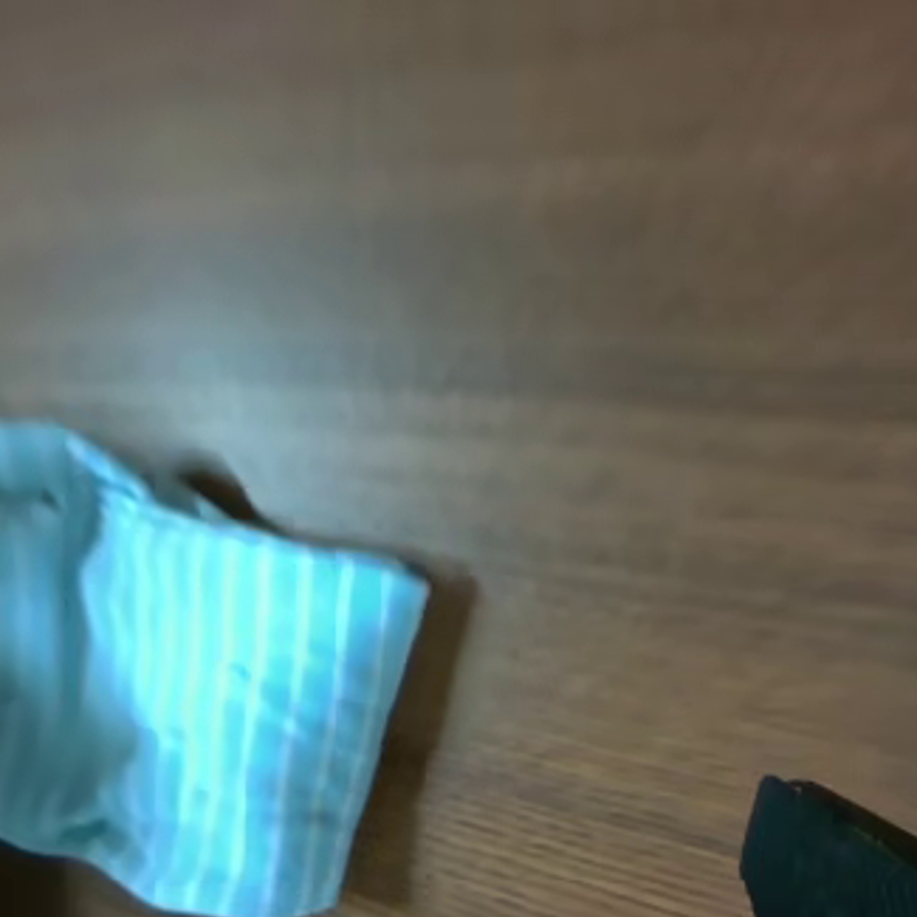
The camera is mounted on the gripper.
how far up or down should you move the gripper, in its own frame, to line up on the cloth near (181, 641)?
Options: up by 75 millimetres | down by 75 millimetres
down by 75 millimetres
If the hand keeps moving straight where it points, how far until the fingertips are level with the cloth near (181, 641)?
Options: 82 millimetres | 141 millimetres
141 millimetres
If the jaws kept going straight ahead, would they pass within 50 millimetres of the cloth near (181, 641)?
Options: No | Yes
No
